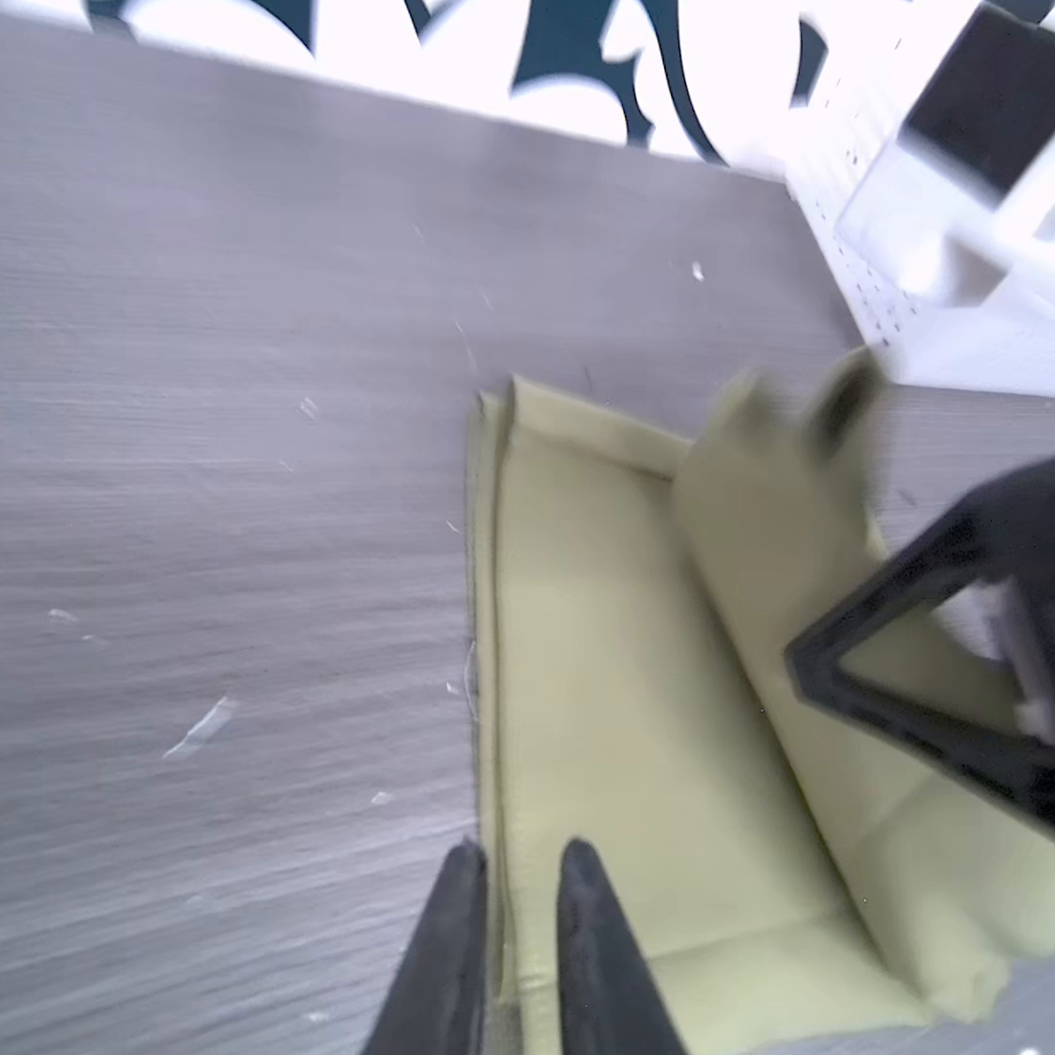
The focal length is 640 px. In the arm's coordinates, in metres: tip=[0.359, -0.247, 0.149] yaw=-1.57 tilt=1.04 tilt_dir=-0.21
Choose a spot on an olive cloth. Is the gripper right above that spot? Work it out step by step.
Olive cloth: pixel (668, 775)
Spot straight below the gripper: (369, 915)
Gap right in the picture ≈ 0.110 m
Gap up in the picture ≈ 0.044 m
Picture right, in the arm's axes = (cos(yaw), sin(yaw)) = (cos(-1.57), sin(-1.57)) = (0.001, -1.000)
Picture up, in the arm's axes = (-sin(yaw), cos(yaw)) = (1.000, 0.001)
Move = gap right * picture right + gap up * picture up = 0.110 * (0.001, -1.000) + 0.044 * (1.000, 0.001) = (0.044, -0.110) m
New position = tip + move = (0.359, -0.247) + (0.044, -0.110) = (0.403, -0.357) m
Distance to move = sqrt(0.044^2 + (-0.110)^2) = 0.118 m
Lined up (within 0.02 m)? 0.118 >= 0.02, so no
